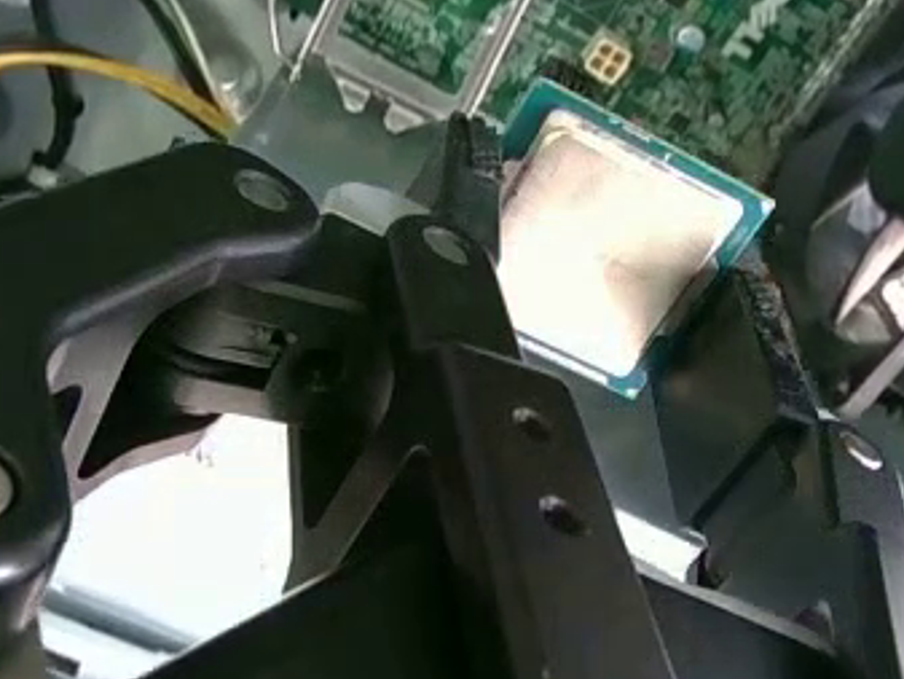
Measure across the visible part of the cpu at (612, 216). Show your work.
Actual size ≈ 3.4 cm
Edge pixels: (543, 347), (654, 139)
Size in the image = √((654 − 543)² + (347 − 139)²) = 236 px
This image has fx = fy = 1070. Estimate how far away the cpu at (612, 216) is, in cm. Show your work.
Distance from the camera = focal length × actual size / size in the image = 1070 × 3.4 / 236 = 15.4 cm
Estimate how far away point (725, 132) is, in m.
0.315
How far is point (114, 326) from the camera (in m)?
0.085
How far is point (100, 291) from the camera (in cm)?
8.2
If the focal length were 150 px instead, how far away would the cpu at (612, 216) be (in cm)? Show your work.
Distance from the camera = focal length × actual size / size in the image = 150 × 3.4 / 236 = 2.2 cm
